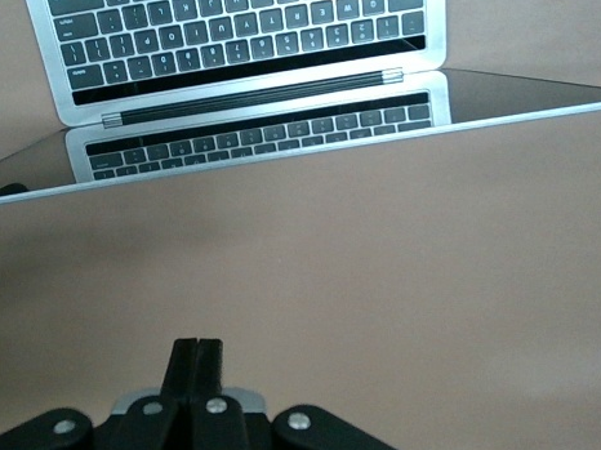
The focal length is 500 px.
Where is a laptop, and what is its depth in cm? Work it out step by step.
Location: (235, 13)
Opposite edges: (33, 24), (444, 13)
Size in the image = sqrt((444 - 33)**2 + (24 - 13)**2) = 411 px
Real size ~ 30.5 cm
Distance = focal length * real size / size in the image = 500 * 30.5 / 411 = 37.1 cm
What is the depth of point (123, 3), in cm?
36.3
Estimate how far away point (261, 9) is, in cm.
36.7
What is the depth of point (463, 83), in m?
0.345
